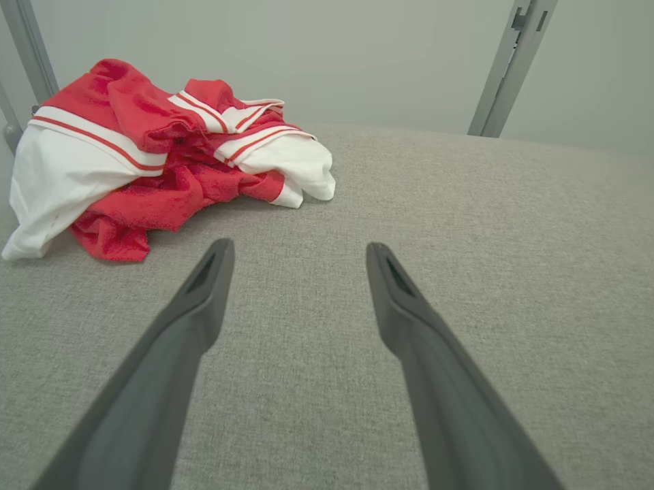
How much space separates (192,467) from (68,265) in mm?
159

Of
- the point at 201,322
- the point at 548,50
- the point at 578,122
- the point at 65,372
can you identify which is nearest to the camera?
the point at 201,322

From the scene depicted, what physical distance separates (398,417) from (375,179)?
210 millimetres

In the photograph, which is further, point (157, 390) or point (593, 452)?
point (593, 452)

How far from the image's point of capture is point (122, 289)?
0.20m

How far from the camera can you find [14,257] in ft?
0.65

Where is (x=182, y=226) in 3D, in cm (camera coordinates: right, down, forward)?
(-11.1, -1.4, 24.3)

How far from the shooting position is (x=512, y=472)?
53 mm

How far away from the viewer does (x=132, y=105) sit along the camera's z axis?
0.733 feet

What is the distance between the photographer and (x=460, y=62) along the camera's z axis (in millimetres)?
656

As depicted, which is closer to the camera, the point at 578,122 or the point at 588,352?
the point at 588,352

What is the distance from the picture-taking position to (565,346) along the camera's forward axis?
0.677 ft

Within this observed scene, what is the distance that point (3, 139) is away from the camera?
57.9cm

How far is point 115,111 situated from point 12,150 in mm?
651

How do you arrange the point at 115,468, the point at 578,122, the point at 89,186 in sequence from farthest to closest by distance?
1. the point at 578,122
2. the point at 89,186
3. the point at 115,468

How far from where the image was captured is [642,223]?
309 millimetres

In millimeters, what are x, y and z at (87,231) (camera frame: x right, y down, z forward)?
(-168, -10, 213)

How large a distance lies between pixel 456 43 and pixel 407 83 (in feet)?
0.35

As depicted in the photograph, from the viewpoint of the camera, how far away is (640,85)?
68.0cm

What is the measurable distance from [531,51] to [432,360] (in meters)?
0.79

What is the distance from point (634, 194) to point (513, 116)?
1.454 ft

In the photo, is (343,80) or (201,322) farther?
(343,80)

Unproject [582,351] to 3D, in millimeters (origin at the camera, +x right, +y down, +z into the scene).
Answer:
(148, 62, 206)
